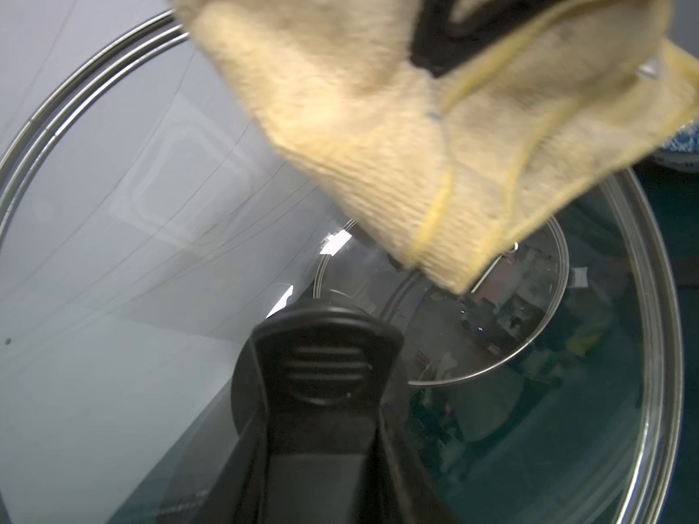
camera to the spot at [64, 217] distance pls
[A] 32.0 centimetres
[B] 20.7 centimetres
A
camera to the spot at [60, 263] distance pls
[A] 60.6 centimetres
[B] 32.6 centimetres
B
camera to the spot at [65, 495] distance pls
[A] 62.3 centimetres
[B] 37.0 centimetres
B
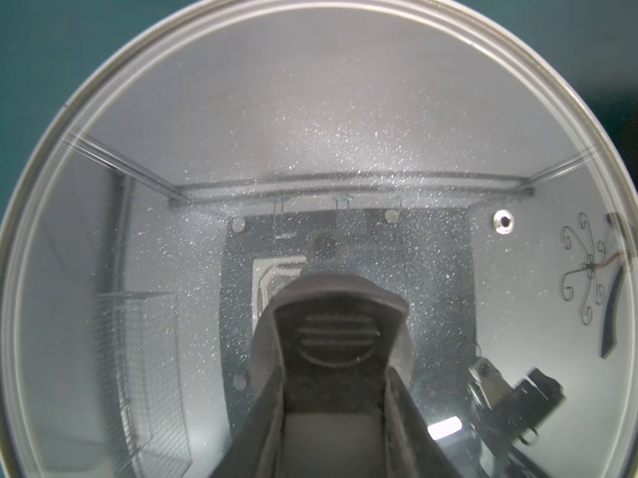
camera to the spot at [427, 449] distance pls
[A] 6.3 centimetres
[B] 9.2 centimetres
A
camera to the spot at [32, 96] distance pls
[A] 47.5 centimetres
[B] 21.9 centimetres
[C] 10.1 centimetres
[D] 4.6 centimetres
B
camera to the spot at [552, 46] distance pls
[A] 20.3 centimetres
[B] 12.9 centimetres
A
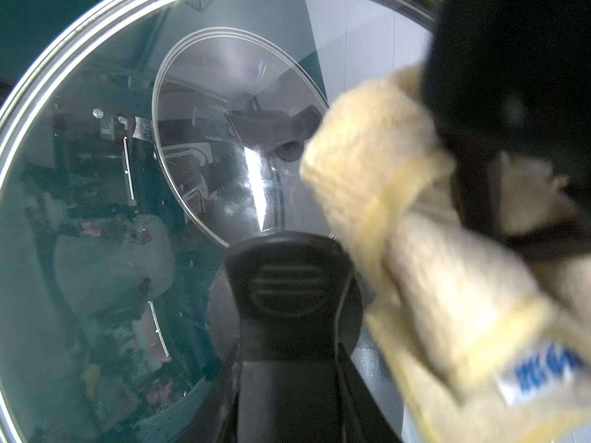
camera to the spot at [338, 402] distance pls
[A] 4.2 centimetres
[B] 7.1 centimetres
B
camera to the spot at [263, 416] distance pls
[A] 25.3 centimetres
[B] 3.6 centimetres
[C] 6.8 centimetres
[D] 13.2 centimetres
C
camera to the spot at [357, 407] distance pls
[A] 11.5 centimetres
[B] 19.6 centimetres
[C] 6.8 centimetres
C
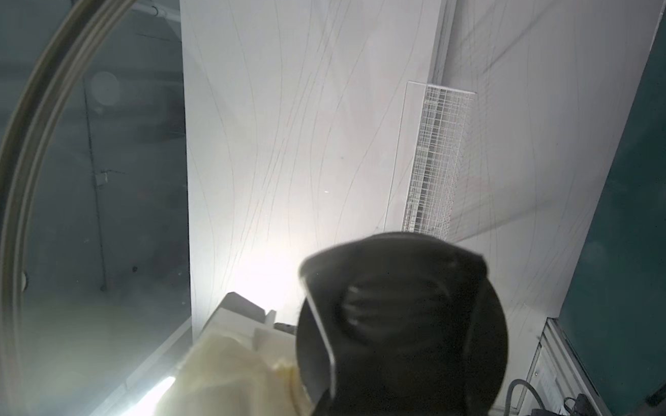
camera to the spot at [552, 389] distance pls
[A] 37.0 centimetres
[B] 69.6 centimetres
B
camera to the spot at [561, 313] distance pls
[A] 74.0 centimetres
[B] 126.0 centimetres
A
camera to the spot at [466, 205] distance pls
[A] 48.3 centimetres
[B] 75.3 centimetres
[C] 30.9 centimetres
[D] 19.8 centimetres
B
